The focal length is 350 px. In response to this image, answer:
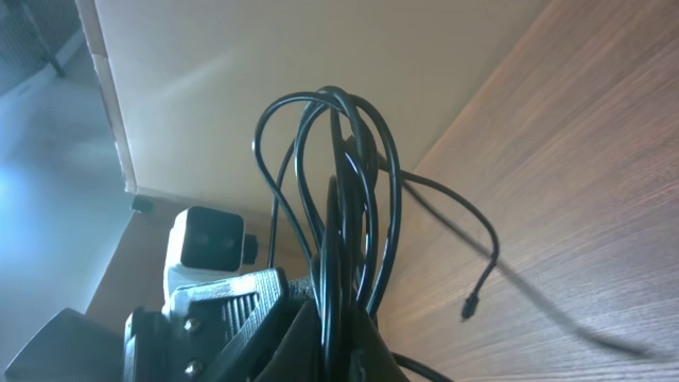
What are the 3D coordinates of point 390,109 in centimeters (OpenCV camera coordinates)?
(12.1, -17.8, 75.9)

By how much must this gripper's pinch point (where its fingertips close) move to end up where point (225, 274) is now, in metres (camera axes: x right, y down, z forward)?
(-0.075, 0.022, 0.138)

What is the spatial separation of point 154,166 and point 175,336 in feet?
3.157

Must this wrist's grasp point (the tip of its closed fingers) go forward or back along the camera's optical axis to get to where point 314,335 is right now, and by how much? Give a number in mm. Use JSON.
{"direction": "back", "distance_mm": 24}

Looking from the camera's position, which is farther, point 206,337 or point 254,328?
point 206,337

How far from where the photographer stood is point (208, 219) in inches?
9.26

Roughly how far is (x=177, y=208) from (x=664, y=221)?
1.146 m

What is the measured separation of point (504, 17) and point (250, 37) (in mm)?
454

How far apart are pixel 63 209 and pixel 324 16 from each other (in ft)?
6.144

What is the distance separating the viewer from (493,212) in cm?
54.2

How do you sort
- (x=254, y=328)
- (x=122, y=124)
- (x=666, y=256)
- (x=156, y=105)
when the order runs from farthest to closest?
(x=122, y=124) → (x=156, y=105) → (x=666, y=256) → (x=254, y=328)

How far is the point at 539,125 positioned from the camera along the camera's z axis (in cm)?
49.0

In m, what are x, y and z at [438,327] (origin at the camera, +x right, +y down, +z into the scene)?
(0.183, 0.244, 0.610)

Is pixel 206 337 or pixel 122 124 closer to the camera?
pixel 206 337

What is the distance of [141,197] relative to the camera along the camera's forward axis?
1108 millimetres

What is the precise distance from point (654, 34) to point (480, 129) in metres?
0.292

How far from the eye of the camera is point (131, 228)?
1.045m

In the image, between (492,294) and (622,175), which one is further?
(492,294)

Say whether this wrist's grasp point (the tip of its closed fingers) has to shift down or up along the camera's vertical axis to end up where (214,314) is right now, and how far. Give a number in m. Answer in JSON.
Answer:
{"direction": "down", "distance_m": 0.029}

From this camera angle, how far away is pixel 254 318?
0.148m

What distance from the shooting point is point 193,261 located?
8.79 inches

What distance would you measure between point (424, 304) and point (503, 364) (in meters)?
0.236

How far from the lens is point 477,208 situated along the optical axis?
1.917 ft

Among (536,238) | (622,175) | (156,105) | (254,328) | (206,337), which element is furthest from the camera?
(156,105)

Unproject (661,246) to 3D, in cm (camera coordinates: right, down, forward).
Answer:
(28.9, 5.0, 30.3)

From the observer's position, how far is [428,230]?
74.3 centimetres

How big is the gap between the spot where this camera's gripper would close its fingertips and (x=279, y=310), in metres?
0.059
